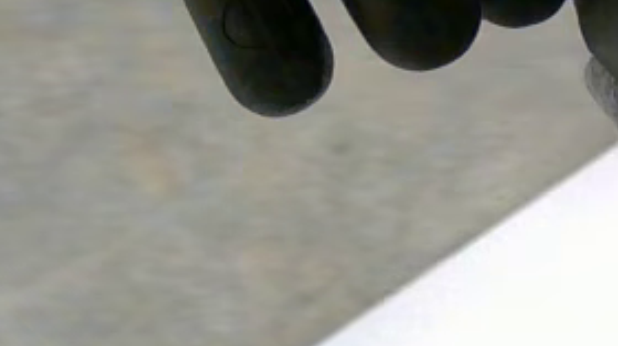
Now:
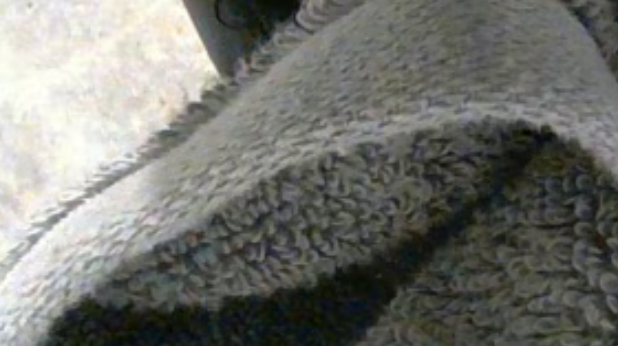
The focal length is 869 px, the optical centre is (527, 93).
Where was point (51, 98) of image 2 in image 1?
[16, 321]
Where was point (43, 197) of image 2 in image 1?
out of view
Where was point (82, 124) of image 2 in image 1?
out of view
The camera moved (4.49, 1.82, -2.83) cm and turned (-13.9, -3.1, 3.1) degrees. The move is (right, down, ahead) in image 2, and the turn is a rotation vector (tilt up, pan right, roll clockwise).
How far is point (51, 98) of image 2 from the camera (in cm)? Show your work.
Same point in image 1: (16, 321)
Lens distortion: too large to triangulate
Estimated depth ≈ 54.9 cm
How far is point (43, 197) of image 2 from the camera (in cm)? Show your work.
Same point in image 1: out of view, so can't triangulate
Estimated depth ≈ 55.9 cm
